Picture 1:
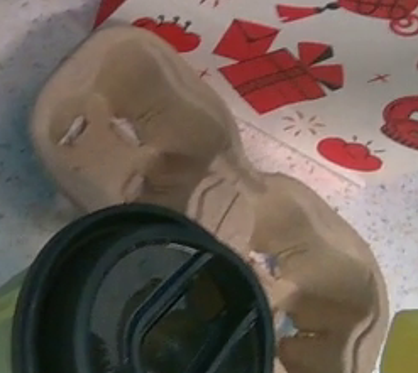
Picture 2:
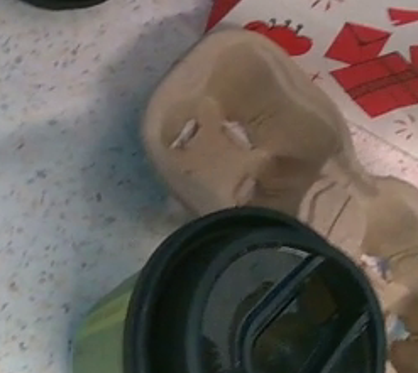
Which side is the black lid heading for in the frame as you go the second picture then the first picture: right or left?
left
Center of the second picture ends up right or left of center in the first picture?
left
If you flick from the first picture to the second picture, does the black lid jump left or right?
right
